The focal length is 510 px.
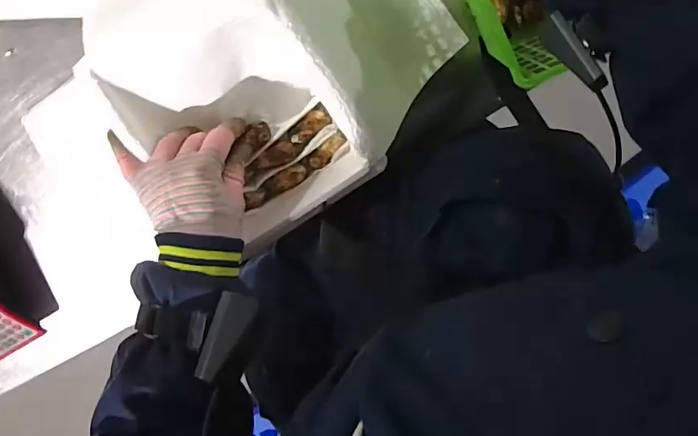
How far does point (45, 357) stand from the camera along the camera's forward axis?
619 mm

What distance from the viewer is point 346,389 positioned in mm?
238

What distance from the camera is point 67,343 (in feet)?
2.01

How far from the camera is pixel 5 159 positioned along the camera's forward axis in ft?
1.65

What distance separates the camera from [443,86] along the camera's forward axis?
50.6 centimetres

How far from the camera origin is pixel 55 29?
1.460 feet

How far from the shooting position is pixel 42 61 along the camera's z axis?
1.500ft

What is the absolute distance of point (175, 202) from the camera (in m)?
0.38

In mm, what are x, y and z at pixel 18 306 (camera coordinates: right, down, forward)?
(-420, 131, 541)

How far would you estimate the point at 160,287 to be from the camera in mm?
356
